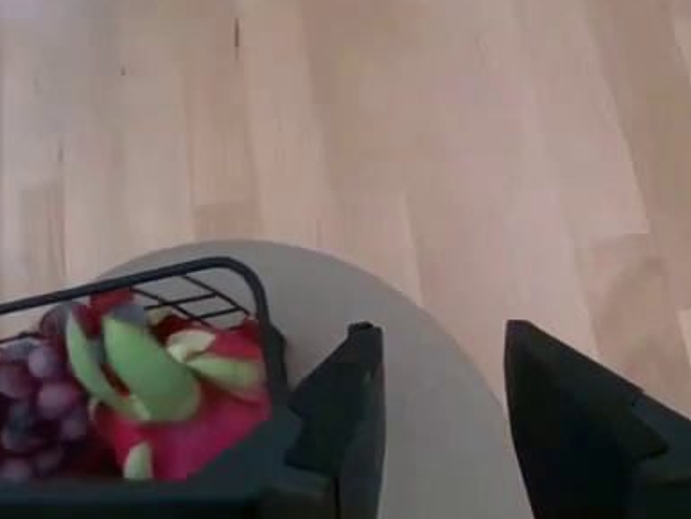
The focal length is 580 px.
Input: Are my finger tips less than 60 mm off from the pink dragon fruit seen at (164,388)?
Output: No.
